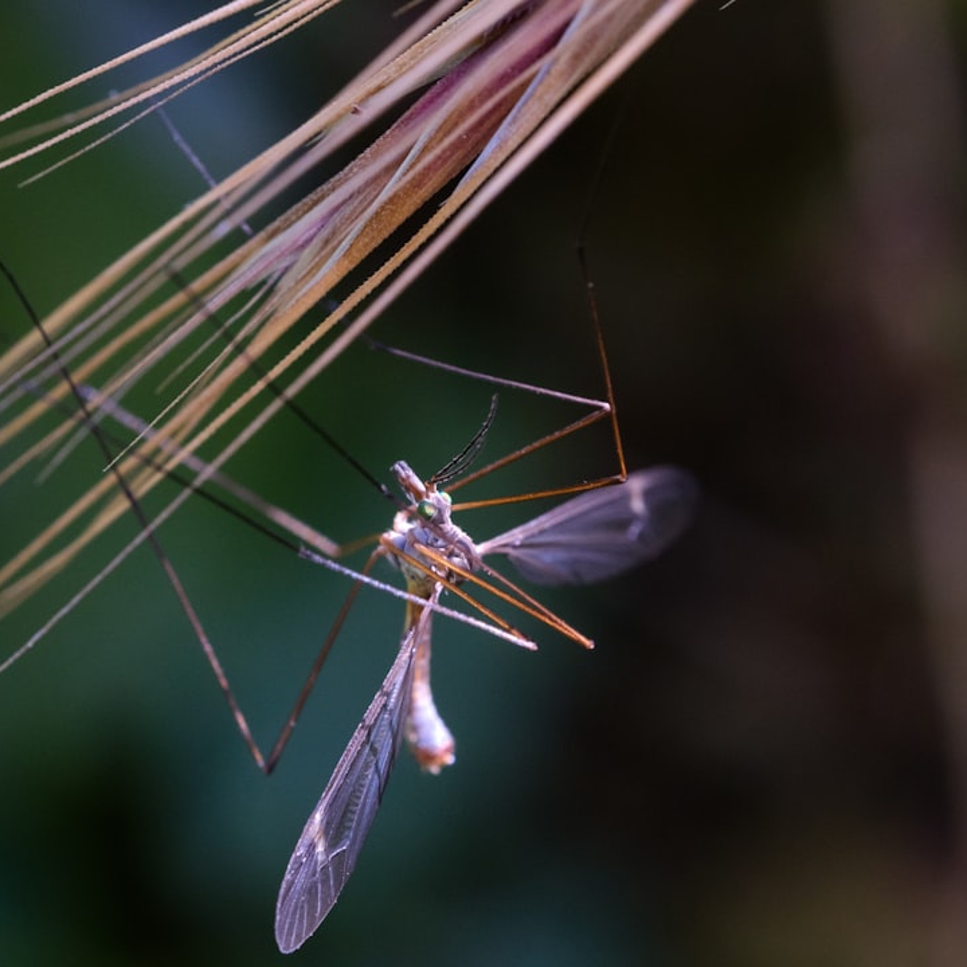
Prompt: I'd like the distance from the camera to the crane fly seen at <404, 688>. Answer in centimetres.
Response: 7.6 centimetres

